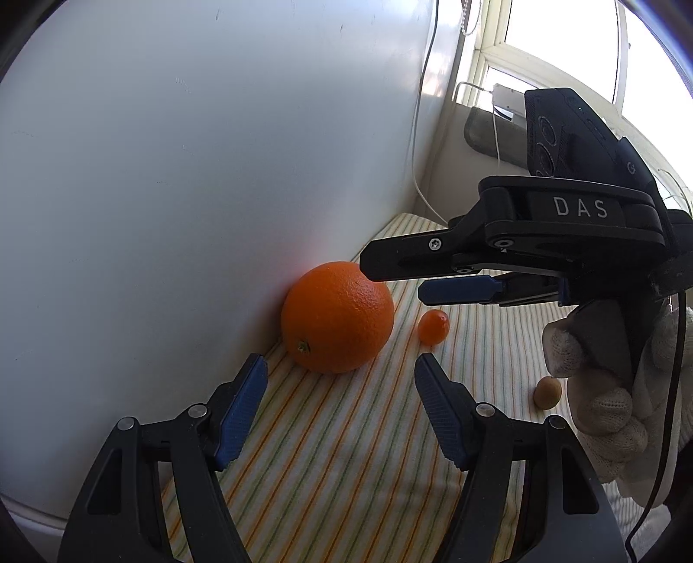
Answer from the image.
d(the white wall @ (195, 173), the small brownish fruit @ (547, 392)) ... 24.0 cm.
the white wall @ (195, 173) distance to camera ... 6.3 cm.
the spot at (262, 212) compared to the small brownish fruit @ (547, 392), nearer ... The spot at (262, 212).
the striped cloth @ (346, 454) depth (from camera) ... 11.6 cm.
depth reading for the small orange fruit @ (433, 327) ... 17.9 cm.
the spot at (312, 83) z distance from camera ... 8.4 cm.
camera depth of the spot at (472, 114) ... 36.9 cm.
